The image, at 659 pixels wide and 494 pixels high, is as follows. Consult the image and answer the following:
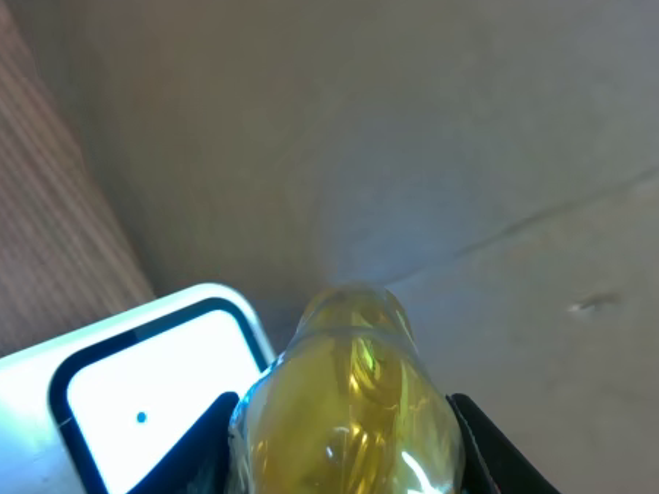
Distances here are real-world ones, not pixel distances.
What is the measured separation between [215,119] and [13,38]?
13.2cm

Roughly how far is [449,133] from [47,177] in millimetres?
216

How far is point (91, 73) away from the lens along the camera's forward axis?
0.996 ft

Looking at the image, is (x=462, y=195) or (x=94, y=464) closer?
(x=94, y=464)

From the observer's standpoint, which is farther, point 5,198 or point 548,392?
point 5,198

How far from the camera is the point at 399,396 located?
0.08 metres

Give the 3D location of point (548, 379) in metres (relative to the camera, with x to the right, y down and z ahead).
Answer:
(0.103, 0.062, 0.216)

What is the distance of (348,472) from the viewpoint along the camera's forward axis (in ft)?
0.23

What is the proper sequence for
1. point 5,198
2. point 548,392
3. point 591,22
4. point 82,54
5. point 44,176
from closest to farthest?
point 591,22, point 548,392, point 5,198, point 44,176, point 82,54

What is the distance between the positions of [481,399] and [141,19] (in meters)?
0.28

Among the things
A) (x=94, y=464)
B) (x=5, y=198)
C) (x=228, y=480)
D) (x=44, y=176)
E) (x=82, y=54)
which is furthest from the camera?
(x=82, y=54)

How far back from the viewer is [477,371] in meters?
0.23

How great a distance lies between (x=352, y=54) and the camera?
23.0 cm

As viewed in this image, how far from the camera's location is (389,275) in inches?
9.50

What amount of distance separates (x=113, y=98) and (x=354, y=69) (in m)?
0.16

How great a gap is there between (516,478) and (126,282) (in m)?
0.26

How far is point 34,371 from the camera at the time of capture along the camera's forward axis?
15.9cm

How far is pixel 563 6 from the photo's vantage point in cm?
18.7

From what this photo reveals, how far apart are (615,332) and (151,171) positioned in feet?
0.88

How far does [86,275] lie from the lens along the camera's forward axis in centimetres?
26.1

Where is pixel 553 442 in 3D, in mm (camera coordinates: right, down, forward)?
(107, 93, 220)

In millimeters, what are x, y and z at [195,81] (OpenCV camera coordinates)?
(-76, -94, 273)

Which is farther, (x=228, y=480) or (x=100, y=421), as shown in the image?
(x=100, y=421)
